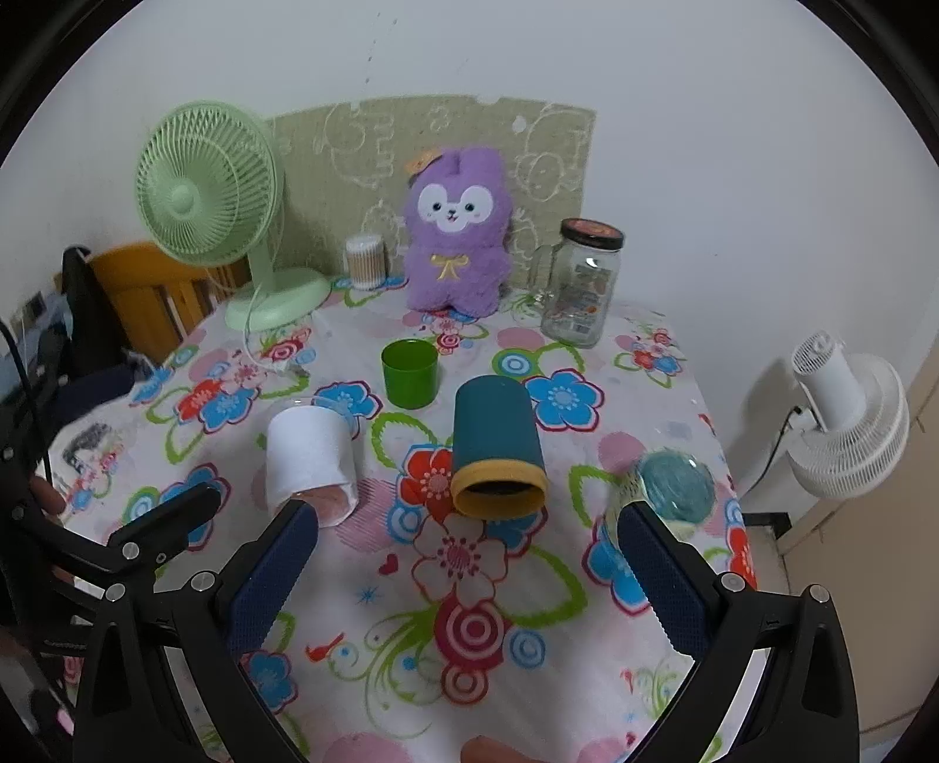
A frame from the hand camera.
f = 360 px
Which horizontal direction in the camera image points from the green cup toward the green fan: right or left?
left
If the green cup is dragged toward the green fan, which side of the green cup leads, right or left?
left
